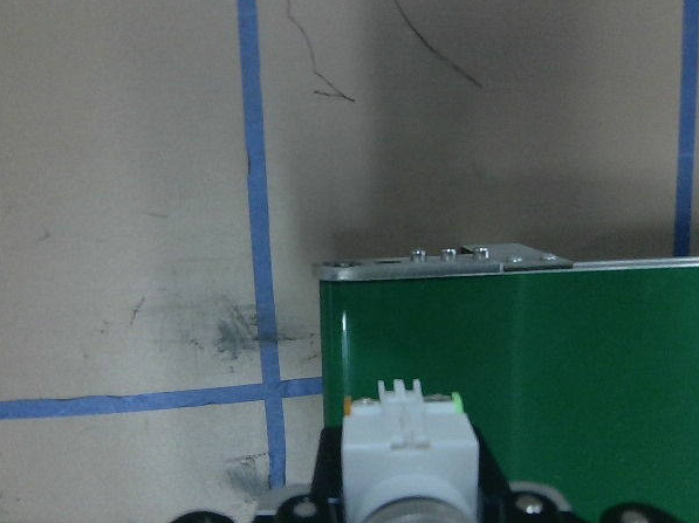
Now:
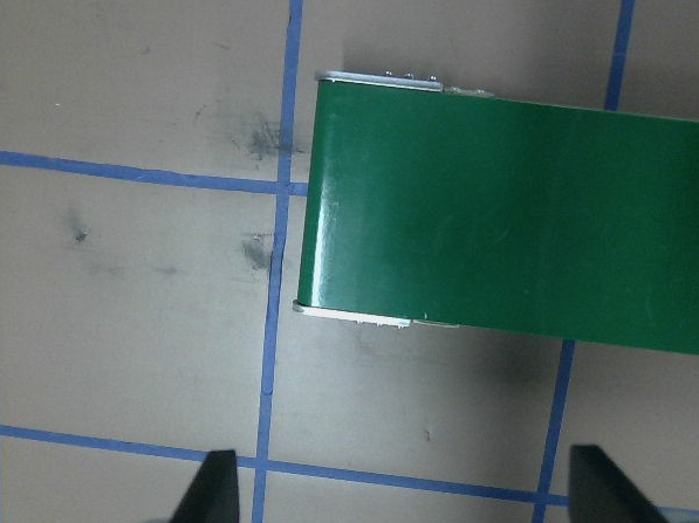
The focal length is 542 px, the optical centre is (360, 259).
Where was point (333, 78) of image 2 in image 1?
[340, 277]
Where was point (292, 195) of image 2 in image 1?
[286, 398]
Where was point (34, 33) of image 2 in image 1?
out of view
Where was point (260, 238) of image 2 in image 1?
[250, 461]
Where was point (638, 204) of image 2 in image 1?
out of view
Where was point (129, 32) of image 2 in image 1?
[14, 212]
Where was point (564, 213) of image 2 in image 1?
[685, 405]
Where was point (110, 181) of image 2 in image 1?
[20, 423]
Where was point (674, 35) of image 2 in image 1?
out of view
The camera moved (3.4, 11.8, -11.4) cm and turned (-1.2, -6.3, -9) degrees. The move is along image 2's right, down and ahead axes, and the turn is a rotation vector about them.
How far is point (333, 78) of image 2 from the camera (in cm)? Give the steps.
In image 1: (340, 277)
Lens distortion: small
Corrected for the turn = (340, 277) rotated by (1.2, 6.3, 9) degrees = (398, 267)
Shift in y = 267 - 78 = 189 px
Pixels from centre = 267 - 259 = 8 px
Depth = (focal length * move down - pixels from centre * move ahead) / shift = (542 * 11.8 - 8 * (-11.4)) / 189 = (6395.6 - (-91.2)) / 189 = 6486.8 / 189 = 34.3 cm
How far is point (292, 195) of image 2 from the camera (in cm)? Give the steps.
In image 1: (286, 398)
Lens distortion: small
Corrected for the turn = (286, 398) rotated by (1.2, 6.3, 9) degrees = (326, 376)
Shift in y = 376 - 195 = 181 px
Pixels from centre = 376 - 259 = 117 px
Depth = (focal length * move down - pixels from centre * move ahead) / shift = (542 * 11.8 - 117 * (-11.4)) / 181 = (6395.6 - (-1333.8)) / 181 = 7729.4 / 181 = 42.7 cm
